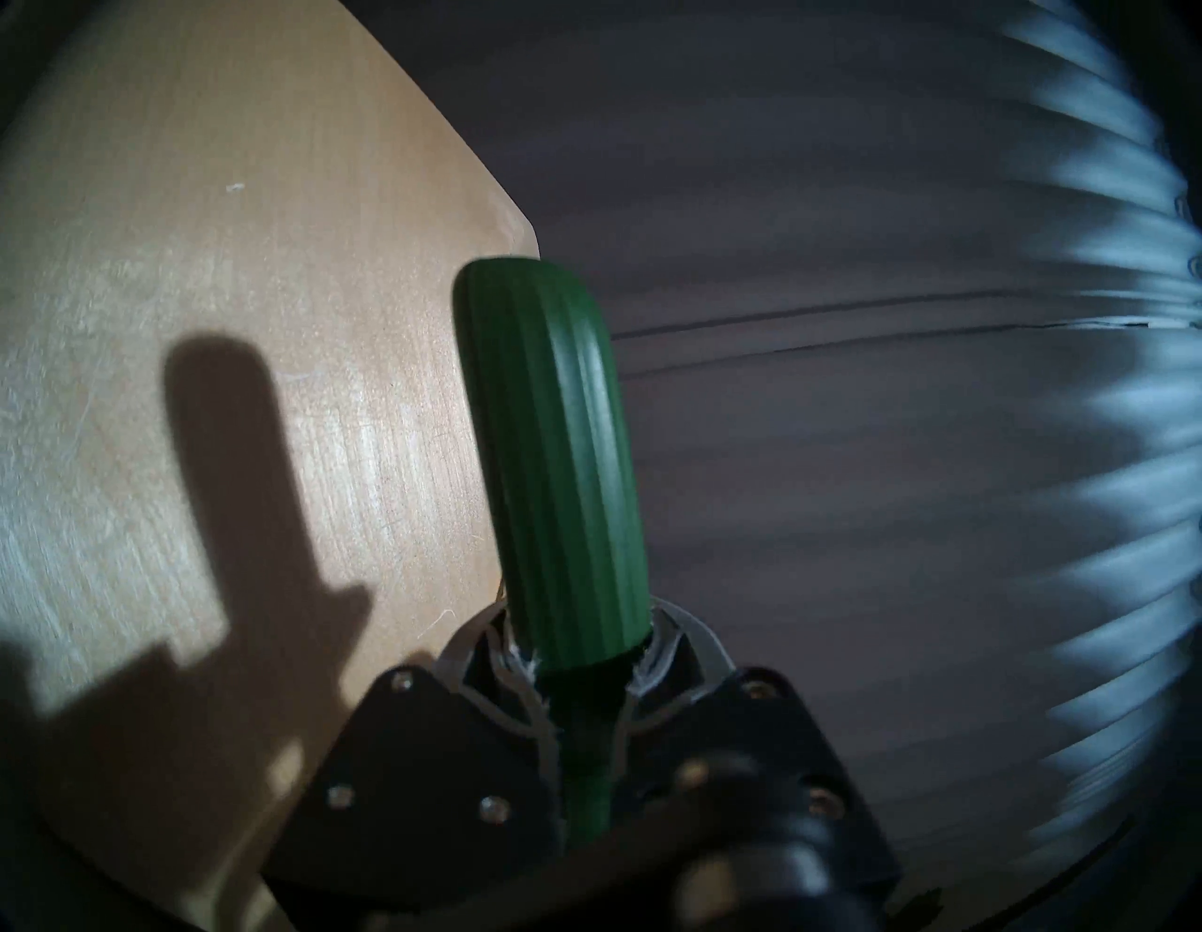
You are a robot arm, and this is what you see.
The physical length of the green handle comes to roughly 7.9 cm.
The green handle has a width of 2.8 cm.
